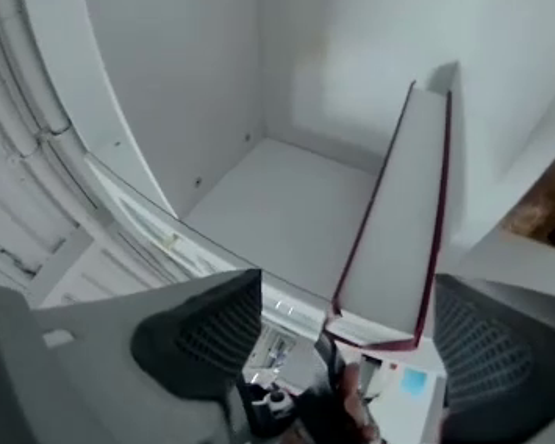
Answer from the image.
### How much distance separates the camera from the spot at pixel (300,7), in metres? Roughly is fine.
Approximately 0.23 m.

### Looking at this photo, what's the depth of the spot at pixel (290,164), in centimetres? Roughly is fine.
Approximately 43 cm.

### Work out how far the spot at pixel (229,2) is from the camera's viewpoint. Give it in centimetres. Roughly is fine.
Approximately 23 cm.

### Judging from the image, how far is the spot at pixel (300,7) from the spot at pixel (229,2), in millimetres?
Approximately 98 mm.

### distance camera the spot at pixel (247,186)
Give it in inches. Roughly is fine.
Approximately 16 in.

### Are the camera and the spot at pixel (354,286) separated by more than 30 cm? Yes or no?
No.

